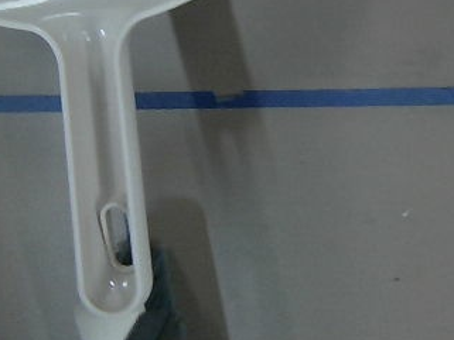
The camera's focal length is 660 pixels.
- Which edge of the photo, right or left, is the handle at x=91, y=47 nearer to?
A) right B) left
- B
- If a crop mistakenly cut the handle out of the photo, which half was kept, left or right?
A) right B) left
- A
